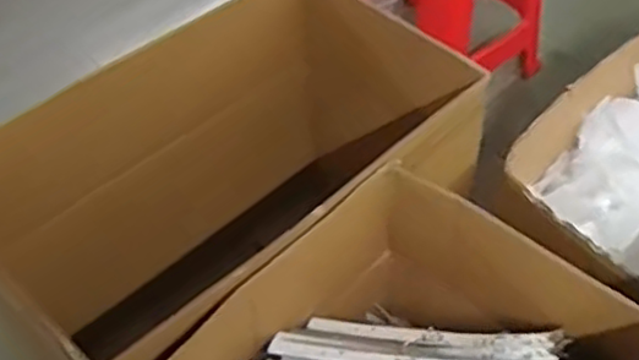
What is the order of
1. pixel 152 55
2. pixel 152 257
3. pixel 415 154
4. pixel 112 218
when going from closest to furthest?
pixel 415 154, pixel 152 55, pixel 112 218, pixel 152 257

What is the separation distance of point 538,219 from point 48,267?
2.332 feet

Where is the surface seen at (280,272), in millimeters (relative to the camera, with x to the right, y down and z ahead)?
(-40, 98, 832)

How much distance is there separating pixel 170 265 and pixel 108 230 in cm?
18.4

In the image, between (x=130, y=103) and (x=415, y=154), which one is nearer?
(x=415, y=154)

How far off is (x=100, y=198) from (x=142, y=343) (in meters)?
0.464

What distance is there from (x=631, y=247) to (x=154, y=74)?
708 millimetres

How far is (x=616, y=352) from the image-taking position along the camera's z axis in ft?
2.515

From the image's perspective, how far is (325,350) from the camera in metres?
0.860

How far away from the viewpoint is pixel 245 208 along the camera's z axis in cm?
144.6

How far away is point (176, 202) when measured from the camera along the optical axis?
4.299 feet

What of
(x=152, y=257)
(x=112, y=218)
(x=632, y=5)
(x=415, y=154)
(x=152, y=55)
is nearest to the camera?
(x=415, y=154)

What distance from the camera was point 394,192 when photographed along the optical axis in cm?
88.0

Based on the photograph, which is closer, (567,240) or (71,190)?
(567,240)

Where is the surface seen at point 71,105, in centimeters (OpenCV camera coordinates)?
(-32.2, -9.7, 105.3)

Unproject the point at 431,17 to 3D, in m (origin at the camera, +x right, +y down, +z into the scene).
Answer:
(0.234, -0.339, 1.601)

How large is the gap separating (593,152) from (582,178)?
9.6 centimetres

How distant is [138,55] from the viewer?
1092mm

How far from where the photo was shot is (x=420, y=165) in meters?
0.977

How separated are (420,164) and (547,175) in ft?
1.022

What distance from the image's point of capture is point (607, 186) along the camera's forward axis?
1.055 m

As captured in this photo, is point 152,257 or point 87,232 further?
point 152,257

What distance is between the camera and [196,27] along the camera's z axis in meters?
1.154
